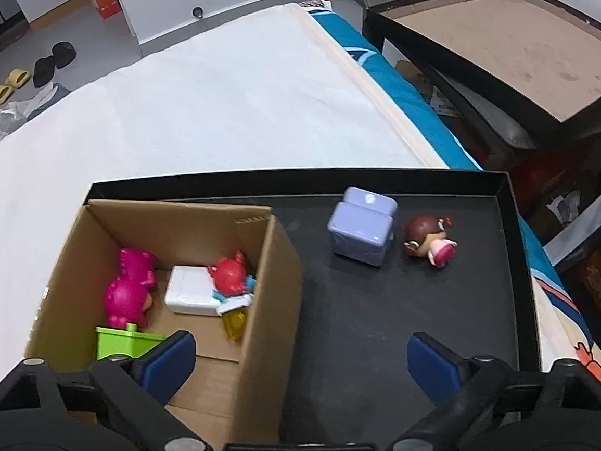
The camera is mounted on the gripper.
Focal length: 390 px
The distance of the pink dinosaur toy at pixel (128, 290) from the open cardboard box at pixel (273, 285) is about 12.9 centimetres.
The distance of the brown-haired doll figurine at pixel (426, 238) from the lavender plastic case at pixel (361, 228) is about 5.3 centimetres.
The distance of the red figurine at pixel (229, 277) from the black tray at pixel (520, 264) is about 22.0 centimetres.
The distance of the white bed at pixel (185, 118) from the white charger block at pixel (190, 296) is about 25.1 centimetres.
The breadth of the lavender plastic case at pixel (361, 228) is about 4.5 centimetres.
Of the two, the open cardboard box at pixel (273, 285) and the pink dinosaur toy at pixel (128, 290), the one nearest the camera is the open cardboard box.
The white bed at pixel (185, 118) lies at roughly 43.7 centimetres from the camera.
The brown-haired doll figurine at pixel (426, 238) lies at roughly 28.3 centimetres from the camera.
